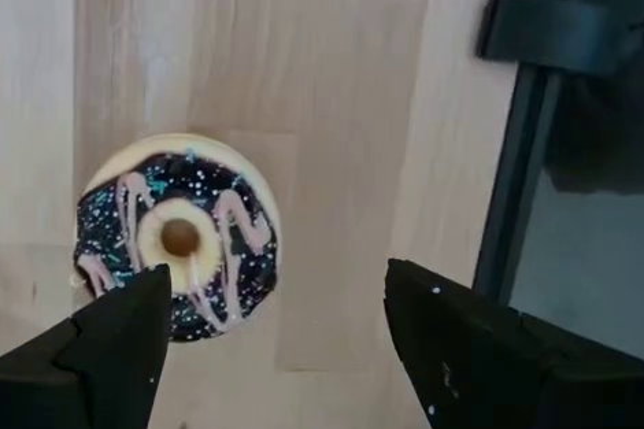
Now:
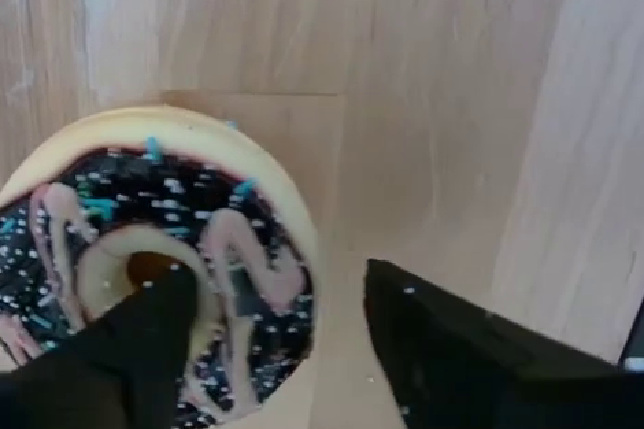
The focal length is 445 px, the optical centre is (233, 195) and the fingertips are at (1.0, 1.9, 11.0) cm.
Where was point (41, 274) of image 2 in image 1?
[118, 227]
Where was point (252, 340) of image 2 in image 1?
[240, 271]
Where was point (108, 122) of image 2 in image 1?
[165, 139]
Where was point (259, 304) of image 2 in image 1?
[245, 248]
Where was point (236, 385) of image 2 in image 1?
[229, 302]
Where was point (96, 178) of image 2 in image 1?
[158, 169]
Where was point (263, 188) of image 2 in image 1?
[253, 180]
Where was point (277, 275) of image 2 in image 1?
[256, 230]
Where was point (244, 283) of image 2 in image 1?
[237, 234]
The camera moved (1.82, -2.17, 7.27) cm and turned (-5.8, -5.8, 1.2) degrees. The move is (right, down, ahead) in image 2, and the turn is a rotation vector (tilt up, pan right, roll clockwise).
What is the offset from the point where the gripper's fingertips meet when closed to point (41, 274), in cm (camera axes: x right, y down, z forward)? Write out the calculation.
Same point in image 1: (118, 227)
Lens distortion: small
With the camera's turn undone = (118, 227) rotated by (5.8, 5.8, -1.2) degrees = (165, 184)
Parallax in x = 165 - 41 = 124 px
Pixels from centre = 165 - 233 = -68 px
Depth = (focal length * move right - pixels from centre * move ahead) / parallax = (445 * 1.82 - (-68) * 7.27) / 124 = (809.9 - (-494.36)) / 124 = 1304.26 / 124 = 10.5 cm
Right of the camera = (x - centre x) * depth / focal length = (41 - 233) * 10.5 / 445 = -4.5 cm
Down from the camera = (y - centre y) * depth / focal length = (274 - 195) * 10.5 / 445 = 1.9 cm
From the fingertips = (right, down, depth) - fingertips = (-4.5, 1.9, 10.5) - (1.0, 1.9, 11.0) = (-5.5, 0.0, -0.5) cm
Between the fingers? no
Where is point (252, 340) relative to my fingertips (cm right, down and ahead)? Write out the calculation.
Same point in image 1: (240, 271)
Lens distortion: small
With the camera's turn undone = (240, 271) rotated by (5.8, 5.8, -1.2) degrees = (286, 225)
Parallax in y = 225 - 340 = -115 px
Pixels from centre = 225 - 195 = 30 px
Depth = (focal length * move down - pixels from centre * move ahead) / parallax = (445 * (-2.17) - 30 * 7.27) / (-115) = (-965.65 - 218.1) / (-115) = -1183.75 / (-115) = 10.3 cm
Right of the camera = (x - centre x) * depth / focal length = (252 - 233) * 10.3 / 445 = 0.4 cm
Down from the camera = (y - centre y) * depth / focal length = (340 - 195) * 10.3 / 445 = 3.4 cm
From the fingertips = (right, down, depth) - fingertips = (0.4, 3.4, 10.3) - (1.0, 1.9, 11.0) = (-0.6, 1.5, -0.7) cm
Between the fingers? maybe
